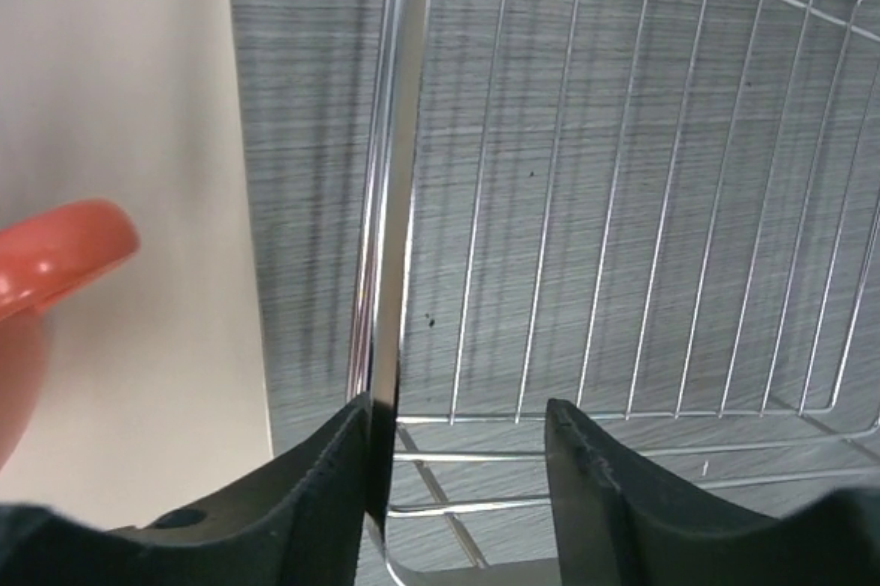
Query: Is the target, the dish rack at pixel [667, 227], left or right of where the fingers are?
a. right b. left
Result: a
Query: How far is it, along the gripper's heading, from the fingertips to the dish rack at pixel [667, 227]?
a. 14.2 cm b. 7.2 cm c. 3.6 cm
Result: a
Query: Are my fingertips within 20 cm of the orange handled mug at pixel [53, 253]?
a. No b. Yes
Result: b
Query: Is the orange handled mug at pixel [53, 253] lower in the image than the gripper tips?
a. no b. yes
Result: a
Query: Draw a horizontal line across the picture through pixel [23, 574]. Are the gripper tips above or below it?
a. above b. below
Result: a
